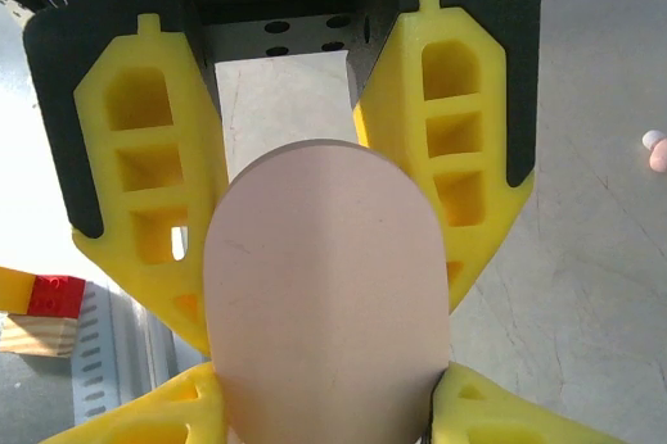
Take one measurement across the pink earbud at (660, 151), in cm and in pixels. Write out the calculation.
Actual size ≈ 2.0 cm
Edges: (653, 169), (666, 137)
Size in the image = √((666 - 653)² + (169 - 137)²) = 35 px
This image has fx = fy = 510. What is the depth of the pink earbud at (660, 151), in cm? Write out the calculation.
Distance = focal length × actual size / size in the image = 510 × 2.0 / 35 = 29.1 cm
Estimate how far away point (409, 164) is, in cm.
9.2
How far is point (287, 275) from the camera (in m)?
0.081
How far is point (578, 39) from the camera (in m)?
0.344
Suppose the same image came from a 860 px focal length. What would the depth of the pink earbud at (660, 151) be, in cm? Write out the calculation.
Distance = focal length × actual size / size in the image = 860 × 2.0 / 35 = 49.1 cm
